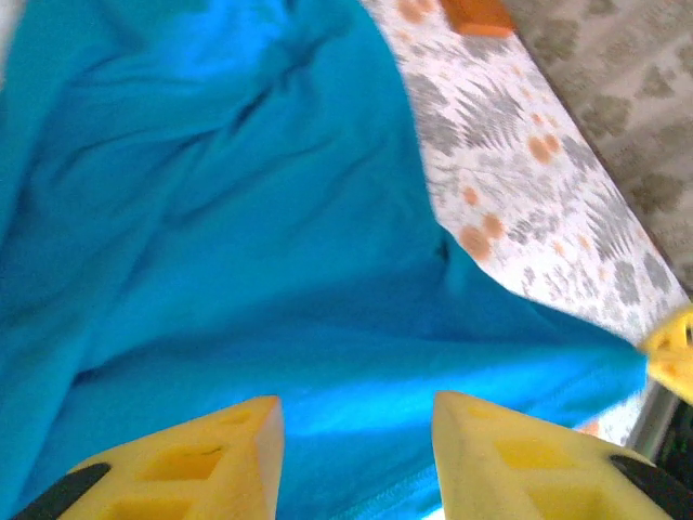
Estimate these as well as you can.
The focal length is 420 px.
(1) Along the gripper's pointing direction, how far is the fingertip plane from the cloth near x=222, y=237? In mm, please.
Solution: 190 mm
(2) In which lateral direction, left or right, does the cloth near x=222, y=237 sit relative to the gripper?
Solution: Left
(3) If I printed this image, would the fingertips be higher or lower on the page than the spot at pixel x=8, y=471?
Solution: Higher
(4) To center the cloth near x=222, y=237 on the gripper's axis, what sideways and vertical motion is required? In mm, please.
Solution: 88 mm to the left, then 37 mm down
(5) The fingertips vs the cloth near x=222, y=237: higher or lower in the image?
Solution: Lower
